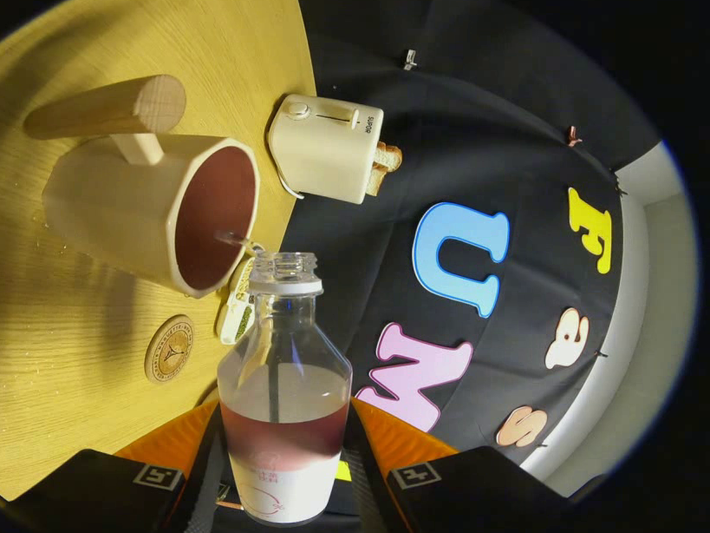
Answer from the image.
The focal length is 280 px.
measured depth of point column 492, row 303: 29.5 in
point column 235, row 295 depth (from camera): 13.1 in
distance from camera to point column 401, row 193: 29.4 in
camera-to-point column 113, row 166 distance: 2.6 in
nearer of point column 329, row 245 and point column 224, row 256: Point column 224, row 256
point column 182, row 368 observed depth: 9.3 in
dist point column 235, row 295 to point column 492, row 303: 27.4 in
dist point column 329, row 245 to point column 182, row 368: 20.8 in
